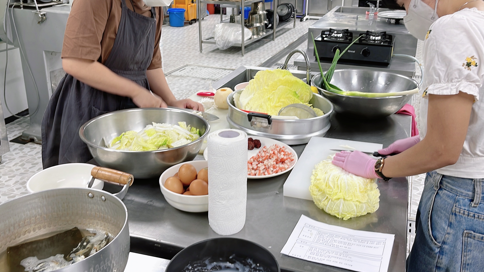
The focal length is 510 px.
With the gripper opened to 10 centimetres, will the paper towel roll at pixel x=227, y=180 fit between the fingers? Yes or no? Yes
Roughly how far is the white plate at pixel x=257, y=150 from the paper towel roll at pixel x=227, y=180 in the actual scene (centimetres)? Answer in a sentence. A straight line from the white plate at pixel x=257, y=150 to the paper towel roll at pixel x=227, y=180 would be 42.0 centimetres long.
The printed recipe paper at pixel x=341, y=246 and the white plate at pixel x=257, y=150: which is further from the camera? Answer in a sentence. Of the printed recipe paper at pixel x=341, y=246 and the white plate at pixel x=257, y=150, the one with the larger depth is the white plate.
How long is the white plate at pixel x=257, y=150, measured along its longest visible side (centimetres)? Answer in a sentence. The longest visible dimension of the white plate at pixel x=257, y=150 is 26.7 centimetres.
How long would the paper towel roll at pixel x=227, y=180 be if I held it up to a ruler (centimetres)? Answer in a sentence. Measured along its longest side, the paper towel roll at pixel x=227, y=180 is about 21.0 centimetres.
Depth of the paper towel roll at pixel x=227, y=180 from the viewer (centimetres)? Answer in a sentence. In camera coordinates, the paper towel roll at pixel x=227, y=180 has a depth of 100.3 centimetres.
